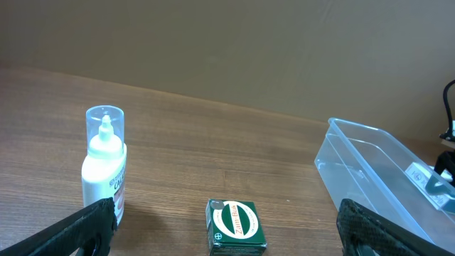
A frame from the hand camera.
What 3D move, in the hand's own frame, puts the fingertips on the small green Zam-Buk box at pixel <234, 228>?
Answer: 0.8 centimetres right; 14.3 centimetres down; 11.3 centimetres forward
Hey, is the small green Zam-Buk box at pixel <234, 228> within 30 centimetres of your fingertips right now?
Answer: Yes
